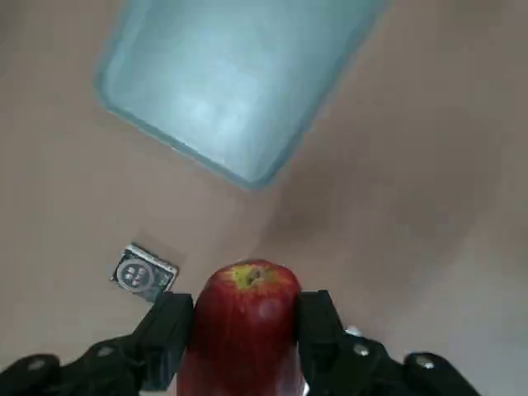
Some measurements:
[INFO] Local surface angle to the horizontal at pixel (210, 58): 0°
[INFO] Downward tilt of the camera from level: 77°
